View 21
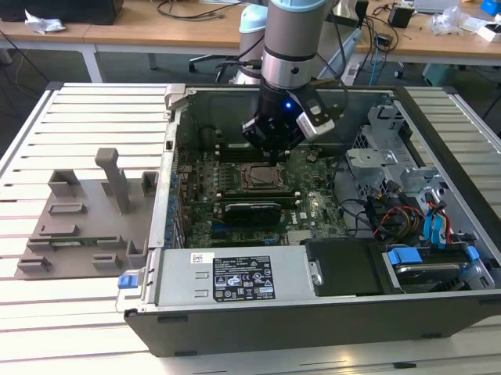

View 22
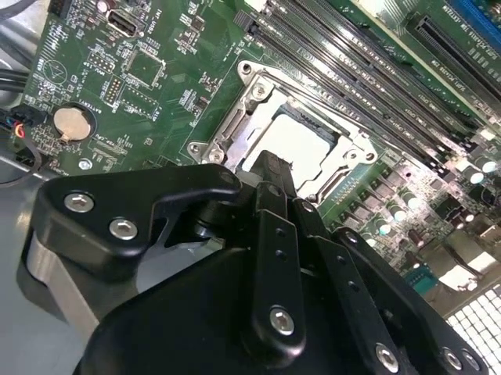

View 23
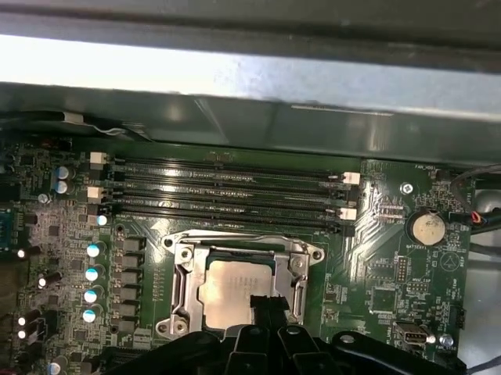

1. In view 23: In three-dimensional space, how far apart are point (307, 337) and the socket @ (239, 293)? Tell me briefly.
Approximately 0.088m.
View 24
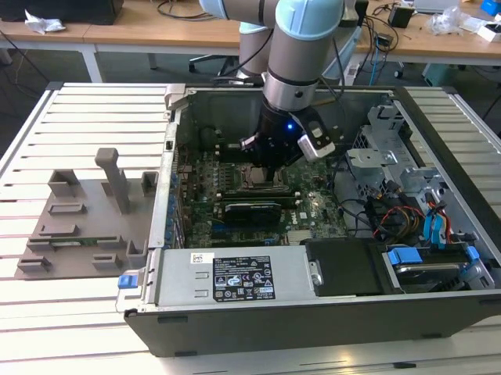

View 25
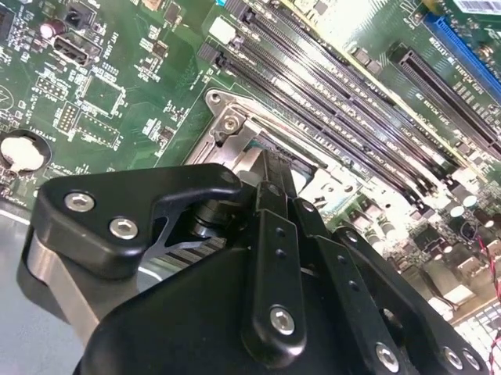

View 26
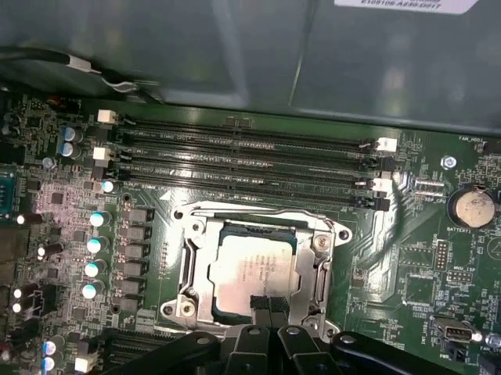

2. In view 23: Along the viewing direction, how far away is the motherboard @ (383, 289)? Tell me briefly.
0.199m or so.
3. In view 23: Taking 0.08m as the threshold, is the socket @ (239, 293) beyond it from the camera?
Yes
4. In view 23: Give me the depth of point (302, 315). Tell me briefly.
Estimated at 0.196m.
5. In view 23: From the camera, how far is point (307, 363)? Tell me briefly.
Looks like 0.090m.
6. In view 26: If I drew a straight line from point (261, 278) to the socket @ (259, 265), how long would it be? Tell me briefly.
I get 0.007m.
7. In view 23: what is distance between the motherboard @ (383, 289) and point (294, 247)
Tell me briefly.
Looks like 0.065m.
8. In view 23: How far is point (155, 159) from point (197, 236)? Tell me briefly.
Best guess: 0.057m.
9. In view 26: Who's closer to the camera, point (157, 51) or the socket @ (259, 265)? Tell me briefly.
I'd say point (157, 51).
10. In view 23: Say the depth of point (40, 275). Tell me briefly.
I'd say 0.200m.
